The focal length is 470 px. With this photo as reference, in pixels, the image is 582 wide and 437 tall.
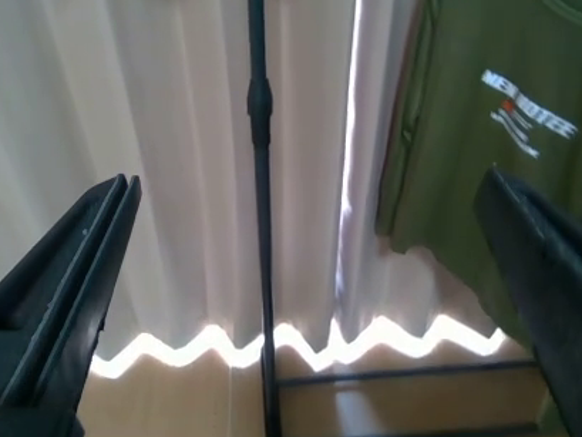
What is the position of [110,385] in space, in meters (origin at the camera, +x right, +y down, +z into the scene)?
(-0.464, 0.425, 1.176)

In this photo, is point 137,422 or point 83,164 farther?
point 137,422

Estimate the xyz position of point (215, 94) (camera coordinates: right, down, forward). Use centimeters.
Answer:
(-12.7, -20.7, 76.5)

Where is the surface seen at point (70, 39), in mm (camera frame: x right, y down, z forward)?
(-348, -283, 708)

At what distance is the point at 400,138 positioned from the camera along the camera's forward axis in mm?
830

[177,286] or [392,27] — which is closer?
[392,27]

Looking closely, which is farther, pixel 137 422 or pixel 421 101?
pixel 137 422

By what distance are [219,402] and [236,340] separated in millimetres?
151

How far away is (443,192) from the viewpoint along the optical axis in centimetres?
83.6

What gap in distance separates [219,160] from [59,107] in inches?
11.56

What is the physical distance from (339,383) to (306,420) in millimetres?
125

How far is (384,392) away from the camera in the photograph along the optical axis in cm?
115.4

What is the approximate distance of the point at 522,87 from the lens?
63.8 cm

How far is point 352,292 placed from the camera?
43.60 inches

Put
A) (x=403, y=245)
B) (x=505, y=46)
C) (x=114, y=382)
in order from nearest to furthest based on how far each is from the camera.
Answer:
1. (x=505, y=46)
2. (x=403, y=245)
3. (x=114, y=382)

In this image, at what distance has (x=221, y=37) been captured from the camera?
0.698m

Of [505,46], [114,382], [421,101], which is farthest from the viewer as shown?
[114,382]

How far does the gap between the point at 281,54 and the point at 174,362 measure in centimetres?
84.1

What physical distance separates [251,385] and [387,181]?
0.630m

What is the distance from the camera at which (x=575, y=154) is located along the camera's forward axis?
61.1 cm

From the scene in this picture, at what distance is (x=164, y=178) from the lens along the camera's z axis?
2.890 ft

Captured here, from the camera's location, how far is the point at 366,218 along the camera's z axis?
0.959 meters

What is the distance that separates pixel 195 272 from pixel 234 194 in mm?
275
